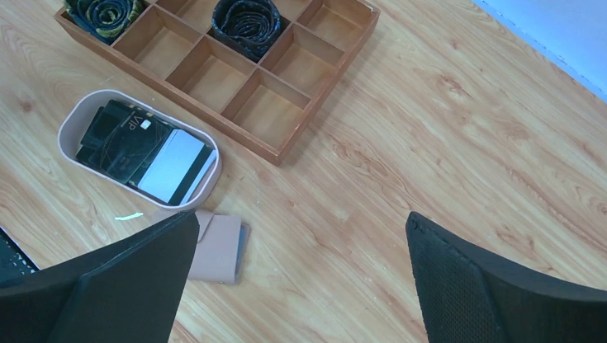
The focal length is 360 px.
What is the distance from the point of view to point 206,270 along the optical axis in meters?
0.413

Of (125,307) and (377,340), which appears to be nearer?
(125,307)

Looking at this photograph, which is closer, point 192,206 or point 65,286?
point 65,286

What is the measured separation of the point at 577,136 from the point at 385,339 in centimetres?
41.0

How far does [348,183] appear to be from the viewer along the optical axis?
0.471 metres

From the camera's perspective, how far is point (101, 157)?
431 millimetres

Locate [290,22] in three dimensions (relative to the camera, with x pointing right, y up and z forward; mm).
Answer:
(-18, 204, 485)

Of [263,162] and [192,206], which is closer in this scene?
[192,206]

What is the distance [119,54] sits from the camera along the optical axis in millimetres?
451

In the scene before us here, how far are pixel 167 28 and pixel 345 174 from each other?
13.08 inches

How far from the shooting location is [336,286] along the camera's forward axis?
0.433m

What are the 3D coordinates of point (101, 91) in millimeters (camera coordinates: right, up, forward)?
(-249, 99, 443)

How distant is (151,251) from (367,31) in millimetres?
466

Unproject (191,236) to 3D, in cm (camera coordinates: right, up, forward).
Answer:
(-4.5, -2.6, 14.3)

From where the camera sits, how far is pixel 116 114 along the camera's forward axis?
44.7 centimetres

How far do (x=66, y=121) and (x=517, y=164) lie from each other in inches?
23.34

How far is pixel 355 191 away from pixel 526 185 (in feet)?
0.798

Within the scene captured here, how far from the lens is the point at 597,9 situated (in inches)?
18.56

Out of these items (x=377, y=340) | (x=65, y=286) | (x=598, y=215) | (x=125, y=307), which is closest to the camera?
(x=65, y=286)

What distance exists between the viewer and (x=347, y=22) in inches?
20.93

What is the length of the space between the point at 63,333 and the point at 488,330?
3.52 inches

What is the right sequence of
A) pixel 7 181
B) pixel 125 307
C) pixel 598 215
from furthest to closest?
pixel 598 215, pixel 7 181, pixel 125 307

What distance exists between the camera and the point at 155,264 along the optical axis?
11.2 cm
